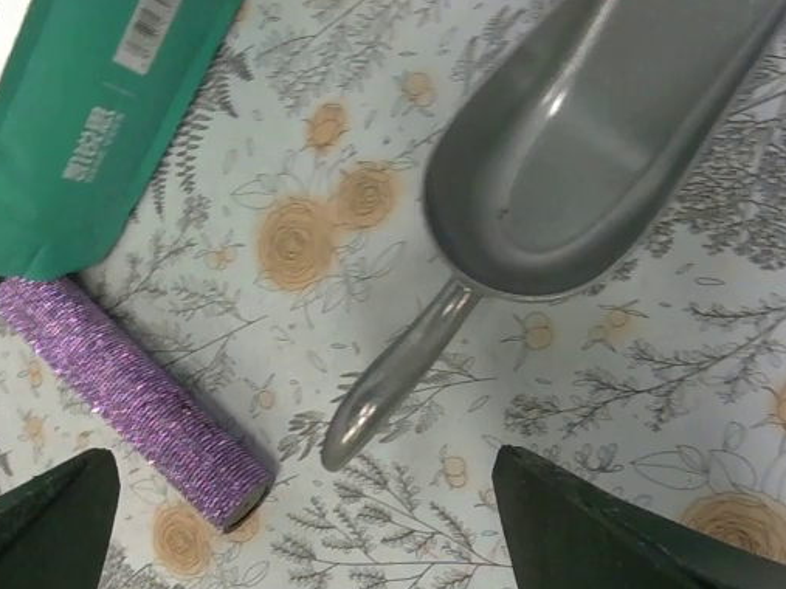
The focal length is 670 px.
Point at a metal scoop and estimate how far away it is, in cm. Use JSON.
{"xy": [574, 140], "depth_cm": 24.1}
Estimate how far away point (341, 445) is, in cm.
28.6
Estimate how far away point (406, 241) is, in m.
0.297
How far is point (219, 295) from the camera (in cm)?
34.7
